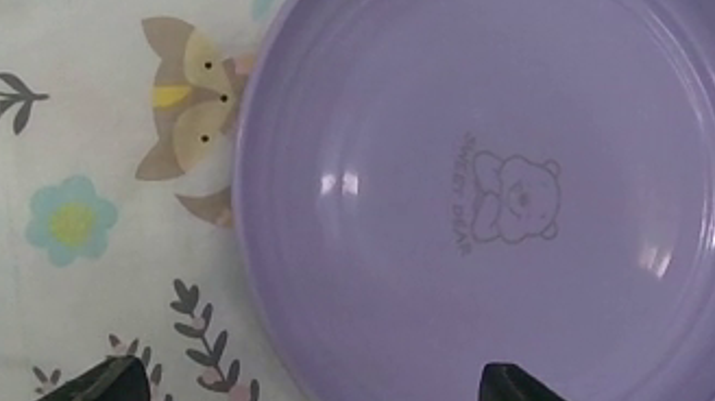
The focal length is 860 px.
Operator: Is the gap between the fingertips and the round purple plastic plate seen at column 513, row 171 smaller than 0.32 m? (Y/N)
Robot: Y.
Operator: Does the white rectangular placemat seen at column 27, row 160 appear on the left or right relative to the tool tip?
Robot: Left.
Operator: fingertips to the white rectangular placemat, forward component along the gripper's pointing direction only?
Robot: 0.106 m.
